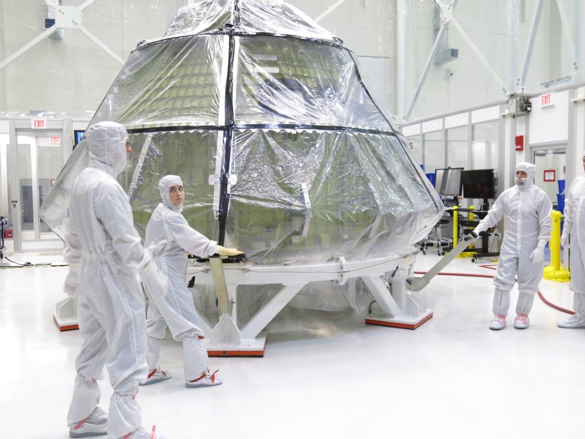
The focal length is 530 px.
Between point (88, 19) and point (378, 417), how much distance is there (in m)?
10.7

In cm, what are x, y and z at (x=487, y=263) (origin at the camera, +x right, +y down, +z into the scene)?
(339, 77, 915)

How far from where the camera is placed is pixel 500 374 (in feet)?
12.9

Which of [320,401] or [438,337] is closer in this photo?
[320,401]

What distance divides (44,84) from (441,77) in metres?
8.41

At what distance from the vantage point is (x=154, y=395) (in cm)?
359

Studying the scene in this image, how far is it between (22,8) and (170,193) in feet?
31.3

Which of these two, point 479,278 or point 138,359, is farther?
point 479,278

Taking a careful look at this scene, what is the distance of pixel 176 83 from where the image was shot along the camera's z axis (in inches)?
204

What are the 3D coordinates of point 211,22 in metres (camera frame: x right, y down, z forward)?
(-0.86, -2.09, 5.59)

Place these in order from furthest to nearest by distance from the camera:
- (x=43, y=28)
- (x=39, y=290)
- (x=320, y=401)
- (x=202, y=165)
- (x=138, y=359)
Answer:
(x=43, y=28), (x=39, y=290), (x=202, y=165), (x=320, y=401), (x=138, y=359)

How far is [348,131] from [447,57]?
744 cm

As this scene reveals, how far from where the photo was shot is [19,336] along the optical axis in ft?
16.5

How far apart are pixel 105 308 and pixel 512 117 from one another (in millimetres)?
8242

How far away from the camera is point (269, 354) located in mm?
4417

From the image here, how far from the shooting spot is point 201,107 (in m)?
4.92

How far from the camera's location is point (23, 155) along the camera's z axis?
1097cm

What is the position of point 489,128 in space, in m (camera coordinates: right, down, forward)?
(3.68, -1.70, 9.84)

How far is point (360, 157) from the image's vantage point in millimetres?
4916

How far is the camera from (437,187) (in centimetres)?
1035

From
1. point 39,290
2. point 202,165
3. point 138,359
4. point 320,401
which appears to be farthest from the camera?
point 39,290

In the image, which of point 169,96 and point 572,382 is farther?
point 169,96

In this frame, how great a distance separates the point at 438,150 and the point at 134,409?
10605 millimetres
